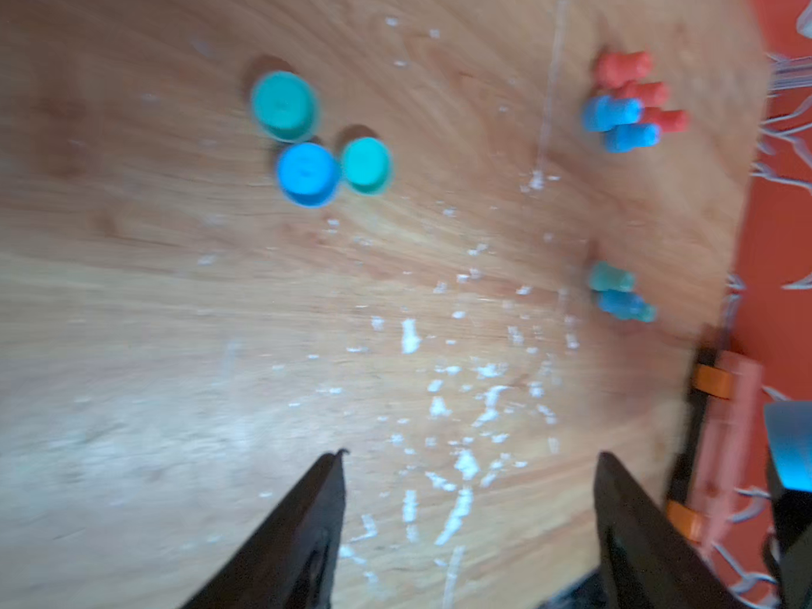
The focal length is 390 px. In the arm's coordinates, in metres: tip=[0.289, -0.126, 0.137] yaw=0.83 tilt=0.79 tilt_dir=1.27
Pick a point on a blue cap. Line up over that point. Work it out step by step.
Blue cap: pixel (307, 175)
Going straight down, the gripper lands at: (290, 333)
Offset right in the image ≈ 0.011 m
Offset up in the image ≈ 0.068 m
Image right, in the arm's axes = (cos(yaw), sin(yaw)) = (cos(0.83), sin(0.83)) = (0.675, 0.738)
Image up, in the arm's axes = (-sin(yaw), cos(yaw)) = (-0.738, 0.675)
Move = offset right × image right + offset up × image up = 0.011 × (0.675, 0.738) + 0.068 × (-0.738, 0.675) = (-0.043, 0.054) m
Target = tip + move = (0.289, -0.126) + (-0.043, 0.054) = (0.246, -0.072) m
Length of the move = √((-0.043)² + 0.054²) = 0.069 m
Lined up before moving (within 0.02 m)? 0.069 ≥ 0.02, so no
